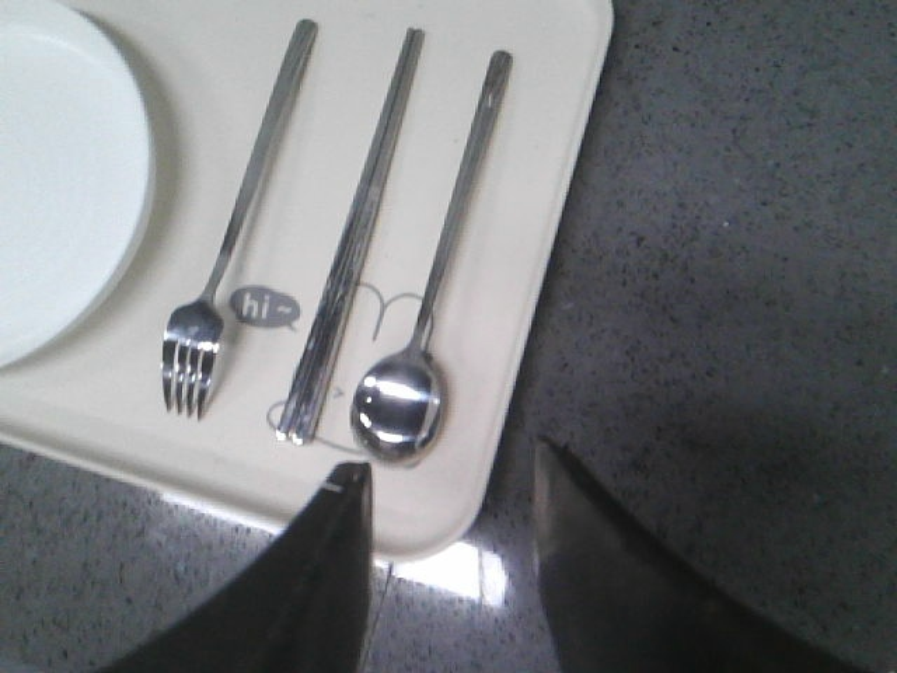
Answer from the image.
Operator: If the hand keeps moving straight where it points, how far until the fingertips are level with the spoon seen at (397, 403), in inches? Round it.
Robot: approx. 6 inches
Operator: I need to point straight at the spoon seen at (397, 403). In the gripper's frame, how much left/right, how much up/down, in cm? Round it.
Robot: 2 centimetres to the left / 6 centimetres down
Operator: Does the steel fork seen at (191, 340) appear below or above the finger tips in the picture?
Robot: above
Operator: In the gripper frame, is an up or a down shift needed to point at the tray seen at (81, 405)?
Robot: down
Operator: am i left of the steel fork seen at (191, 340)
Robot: no
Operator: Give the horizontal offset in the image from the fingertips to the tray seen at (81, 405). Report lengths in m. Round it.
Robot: 0.16 metres to the left
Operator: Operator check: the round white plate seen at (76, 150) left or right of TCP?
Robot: left
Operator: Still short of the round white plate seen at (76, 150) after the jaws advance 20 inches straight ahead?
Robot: no
